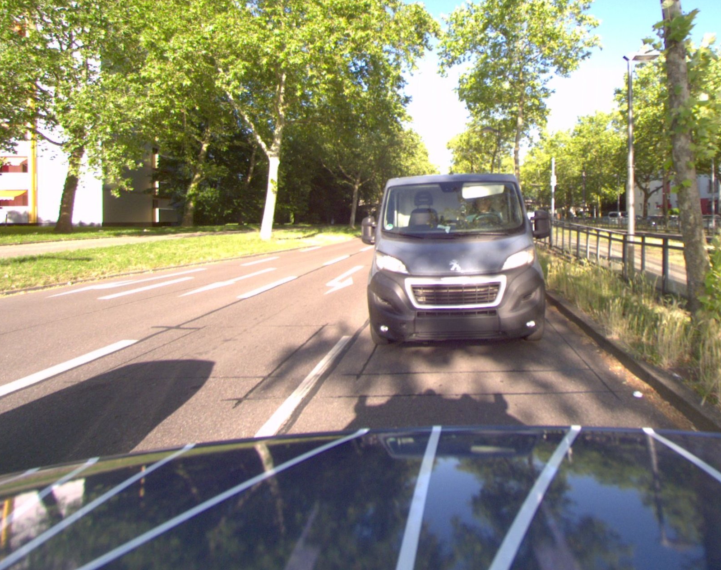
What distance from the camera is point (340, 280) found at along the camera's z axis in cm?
1170

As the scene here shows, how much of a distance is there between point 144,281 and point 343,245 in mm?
13493

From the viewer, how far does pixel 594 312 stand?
560 cm

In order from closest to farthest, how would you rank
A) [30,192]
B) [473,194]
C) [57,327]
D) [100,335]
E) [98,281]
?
1. [473,194]
2. [100,335]
3. [57,327]
4. [98,281]
5. [30,192]

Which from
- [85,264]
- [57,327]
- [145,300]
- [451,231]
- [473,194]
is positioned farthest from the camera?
[85,264]

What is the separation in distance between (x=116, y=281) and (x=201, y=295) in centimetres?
415

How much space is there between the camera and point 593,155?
3669cm

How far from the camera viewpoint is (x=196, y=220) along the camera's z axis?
3748 centimetres

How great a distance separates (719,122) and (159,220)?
4898 centimetres

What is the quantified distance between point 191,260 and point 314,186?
39.7 meters

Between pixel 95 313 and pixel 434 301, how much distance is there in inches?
300

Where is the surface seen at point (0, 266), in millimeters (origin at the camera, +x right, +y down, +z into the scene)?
(-9541, -680, 13311)

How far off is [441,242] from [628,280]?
4539mm

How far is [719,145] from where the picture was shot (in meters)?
3.47

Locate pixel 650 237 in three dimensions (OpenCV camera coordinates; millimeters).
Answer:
(16974, -2565, 21233)

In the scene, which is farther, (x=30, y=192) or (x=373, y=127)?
(x=30, y=192)

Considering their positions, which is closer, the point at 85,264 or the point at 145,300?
the point at 145,300

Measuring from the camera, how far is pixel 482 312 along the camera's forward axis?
4175 millimetres

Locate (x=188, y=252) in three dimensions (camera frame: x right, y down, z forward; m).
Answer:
(-6.71, -1.45, 18.24)

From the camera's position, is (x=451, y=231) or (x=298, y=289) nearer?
(x=451, y=231)

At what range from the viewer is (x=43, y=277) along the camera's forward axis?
12615mm

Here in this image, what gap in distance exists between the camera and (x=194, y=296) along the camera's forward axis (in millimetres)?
10607

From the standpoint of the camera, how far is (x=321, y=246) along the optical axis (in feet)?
82.5
